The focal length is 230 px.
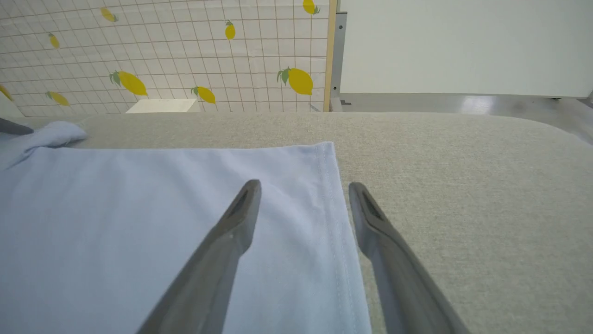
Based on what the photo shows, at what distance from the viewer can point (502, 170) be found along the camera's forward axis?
21.3cm

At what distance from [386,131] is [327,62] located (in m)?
0.530

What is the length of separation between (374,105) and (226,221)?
3.320ft

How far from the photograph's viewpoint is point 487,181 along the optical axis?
0.201 meters

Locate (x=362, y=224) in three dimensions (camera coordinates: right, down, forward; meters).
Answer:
(0.025, 0.022, 0.086)

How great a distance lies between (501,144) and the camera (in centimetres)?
24.7

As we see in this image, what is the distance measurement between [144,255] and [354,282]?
0.138 m

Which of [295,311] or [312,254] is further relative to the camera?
[312,254]

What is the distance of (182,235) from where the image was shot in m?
0.162

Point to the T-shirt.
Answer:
(116, 222)

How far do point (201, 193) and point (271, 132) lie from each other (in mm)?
110

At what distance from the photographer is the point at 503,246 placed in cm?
15.4

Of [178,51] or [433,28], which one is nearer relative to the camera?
[178,51]

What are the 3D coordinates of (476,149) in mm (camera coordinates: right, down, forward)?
(189, -17, 237)

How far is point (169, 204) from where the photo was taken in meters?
0.184

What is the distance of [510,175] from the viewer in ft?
0.680

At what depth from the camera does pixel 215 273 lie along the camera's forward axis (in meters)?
0.065
